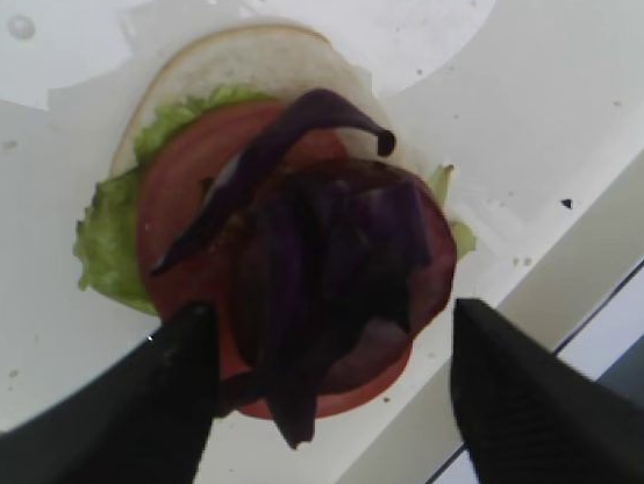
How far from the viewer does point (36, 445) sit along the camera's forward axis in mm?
70

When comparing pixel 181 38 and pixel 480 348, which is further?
pixel 181 38

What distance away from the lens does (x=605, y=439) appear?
6.8 cm

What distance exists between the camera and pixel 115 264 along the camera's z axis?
0.15 meters

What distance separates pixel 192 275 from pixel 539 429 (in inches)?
3.74

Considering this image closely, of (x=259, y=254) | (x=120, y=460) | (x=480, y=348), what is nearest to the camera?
(x=120, y=460)

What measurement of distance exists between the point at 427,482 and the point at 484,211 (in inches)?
3.92

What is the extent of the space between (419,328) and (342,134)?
0.175 ft

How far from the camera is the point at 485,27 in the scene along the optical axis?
6.26 inches

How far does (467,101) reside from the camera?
16.9cm

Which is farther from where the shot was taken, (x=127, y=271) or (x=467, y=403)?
(x=127, y=271)

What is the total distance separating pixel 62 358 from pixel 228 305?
72mm

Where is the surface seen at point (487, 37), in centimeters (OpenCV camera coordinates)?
(4.8, -5.9, 16.1)

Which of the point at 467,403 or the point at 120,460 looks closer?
the point at 120,460

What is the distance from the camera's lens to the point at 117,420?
7.6cm

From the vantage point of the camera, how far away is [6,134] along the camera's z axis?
0.15 metres

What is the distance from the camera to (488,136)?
17.5 centimetres

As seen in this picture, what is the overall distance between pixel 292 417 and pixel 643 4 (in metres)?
0.15

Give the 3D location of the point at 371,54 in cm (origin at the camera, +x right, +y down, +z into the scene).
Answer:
(1.4, -5.2, 15.6)

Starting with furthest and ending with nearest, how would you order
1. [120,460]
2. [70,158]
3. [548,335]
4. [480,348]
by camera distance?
[548,335] > [70,158] > [480,348] > [120,460]

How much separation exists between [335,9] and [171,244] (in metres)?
0.07

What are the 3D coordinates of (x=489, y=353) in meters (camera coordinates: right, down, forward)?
(0.027, 0.018, 0.093)

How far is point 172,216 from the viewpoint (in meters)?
0.14
